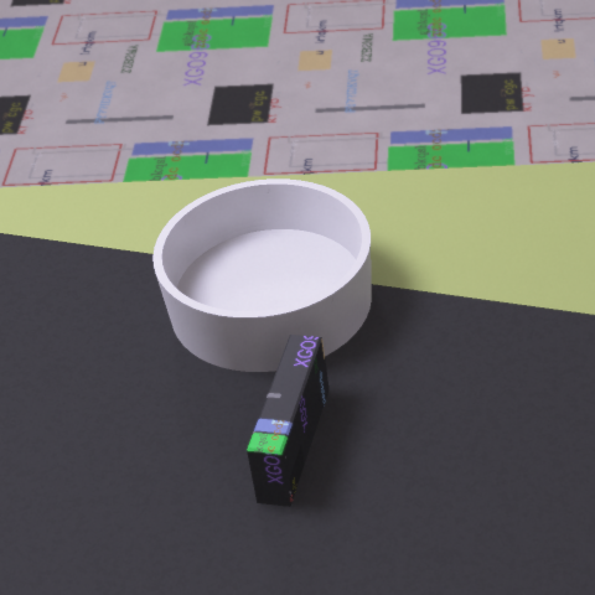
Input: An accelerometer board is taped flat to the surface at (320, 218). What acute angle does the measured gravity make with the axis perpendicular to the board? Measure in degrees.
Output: Roughly 86 deg.
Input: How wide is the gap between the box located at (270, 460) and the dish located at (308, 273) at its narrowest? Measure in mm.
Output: Roughly 9 mm.
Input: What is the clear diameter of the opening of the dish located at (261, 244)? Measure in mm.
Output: Roughly 76 mm.
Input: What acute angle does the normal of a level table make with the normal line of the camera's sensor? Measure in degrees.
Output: Roughly 49 deg.
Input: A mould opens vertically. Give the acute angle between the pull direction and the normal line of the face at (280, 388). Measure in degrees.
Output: Roughly 0 deg.
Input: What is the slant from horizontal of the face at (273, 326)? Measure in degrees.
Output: Roughly 86 deg.
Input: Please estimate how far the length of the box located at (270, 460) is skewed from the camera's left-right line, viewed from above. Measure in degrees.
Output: Roughly 76 deg.
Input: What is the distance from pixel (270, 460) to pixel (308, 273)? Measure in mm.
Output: Roughly 114 mm.
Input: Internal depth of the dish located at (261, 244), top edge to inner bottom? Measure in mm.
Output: Roughly 22 mm.
